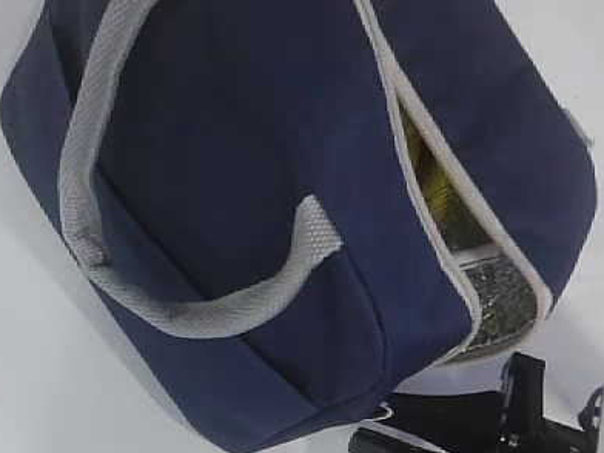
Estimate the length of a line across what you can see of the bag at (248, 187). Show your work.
Actual size ≈ 21.3 cm
Endpoints: (91, 283), (510, 29)
Size in the image = √((510 − 91)² + (283 − 29)²) = 490 px
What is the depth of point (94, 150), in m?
0.284
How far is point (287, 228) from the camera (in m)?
0.273
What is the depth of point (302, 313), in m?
0.288
